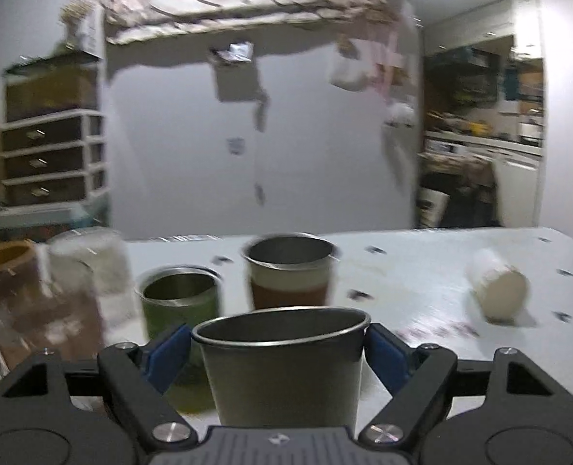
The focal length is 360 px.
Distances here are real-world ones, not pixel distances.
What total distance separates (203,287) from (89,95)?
1.023 m

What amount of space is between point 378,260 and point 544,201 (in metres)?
1.824

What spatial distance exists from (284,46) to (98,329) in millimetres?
1164

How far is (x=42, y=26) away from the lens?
973 millimetres

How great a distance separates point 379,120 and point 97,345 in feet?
4.006

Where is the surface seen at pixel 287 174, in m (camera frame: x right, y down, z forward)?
(0.004, -0.202, 1.257)

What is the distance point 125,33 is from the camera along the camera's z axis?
1006mm

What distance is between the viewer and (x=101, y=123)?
110.2 cm

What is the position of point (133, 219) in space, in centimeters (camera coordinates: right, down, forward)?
(-55.8, -5.1, 123.4)

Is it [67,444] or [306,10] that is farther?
[306,10]

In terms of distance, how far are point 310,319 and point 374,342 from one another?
0.048 metres

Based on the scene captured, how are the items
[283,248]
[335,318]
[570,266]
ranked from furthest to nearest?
[570,266] > [283,248] > [335,318]

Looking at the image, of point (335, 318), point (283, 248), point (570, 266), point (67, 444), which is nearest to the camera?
point (67, 444)

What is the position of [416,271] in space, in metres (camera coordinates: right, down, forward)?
(0.197, 0.059, 0.521)

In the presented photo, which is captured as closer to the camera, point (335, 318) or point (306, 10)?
point (335, 318)

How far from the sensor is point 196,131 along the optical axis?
118.1cm

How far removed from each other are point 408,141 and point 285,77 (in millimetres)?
503

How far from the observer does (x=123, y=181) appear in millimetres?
1195

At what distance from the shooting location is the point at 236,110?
1.175 metres

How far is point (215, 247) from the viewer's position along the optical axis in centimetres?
62.3

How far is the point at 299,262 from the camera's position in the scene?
13.30 inches

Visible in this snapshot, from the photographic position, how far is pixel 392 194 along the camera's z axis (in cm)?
131.2

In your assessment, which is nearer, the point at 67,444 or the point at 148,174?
the point at 67,444
